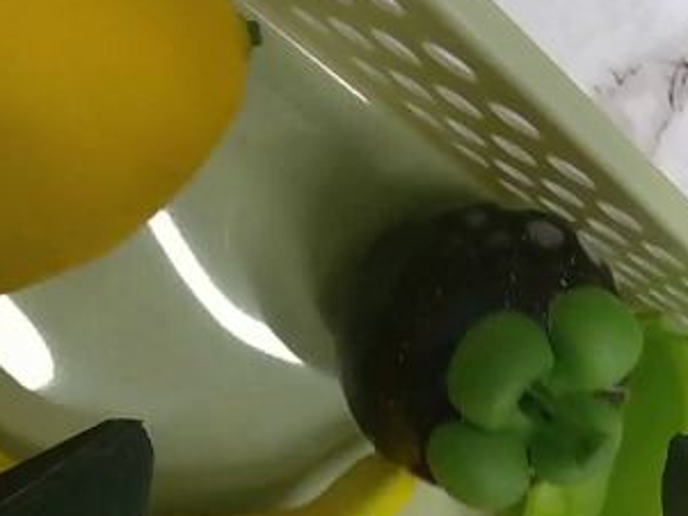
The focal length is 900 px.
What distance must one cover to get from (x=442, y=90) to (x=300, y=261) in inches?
2.55

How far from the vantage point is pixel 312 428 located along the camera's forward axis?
8.72 inches

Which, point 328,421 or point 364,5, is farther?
point 328,421

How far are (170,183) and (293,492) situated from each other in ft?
0.37

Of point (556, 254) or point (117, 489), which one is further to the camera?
point (556, 254)

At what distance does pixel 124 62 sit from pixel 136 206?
0.075ft

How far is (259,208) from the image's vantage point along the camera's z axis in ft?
0.64

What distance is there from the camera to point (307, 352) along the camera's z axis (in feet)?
0.70

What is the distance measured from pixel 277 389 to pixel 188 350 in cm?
2.5

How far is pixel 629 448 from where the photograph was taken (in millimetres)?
217

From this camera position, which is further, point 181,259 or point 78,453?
point 181,259

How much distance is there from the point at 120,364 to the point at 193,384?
1.7cm

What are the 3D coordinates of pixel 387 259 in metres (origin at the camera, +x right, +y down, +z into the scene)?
(0.010, 0.001, 0.204)

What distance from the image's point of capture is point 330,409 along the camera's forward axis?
8.74 inches

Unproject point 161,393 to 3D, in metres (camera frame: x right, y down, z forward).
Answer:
(-0.040, 0.030, 0.201)

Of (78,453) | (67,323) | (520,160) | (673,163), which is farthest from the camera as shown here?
(673,163)

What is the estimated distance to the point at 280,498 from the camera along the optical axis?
0.23 meters

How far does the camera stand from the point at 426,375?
0.575 feet

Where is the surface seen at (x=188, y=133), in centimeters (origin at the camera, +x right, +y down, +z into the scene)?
(-2.2, -1.8, 13.5)

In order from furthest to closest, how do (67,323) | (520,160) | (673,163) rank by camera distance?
(673,163) → (67,323) → (520,160)

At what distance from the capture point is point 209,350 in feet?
0.66

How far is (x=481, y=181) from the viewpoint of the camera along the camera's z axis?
0.685 ft

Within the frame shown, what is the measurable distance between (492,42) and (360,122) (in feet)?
0.26
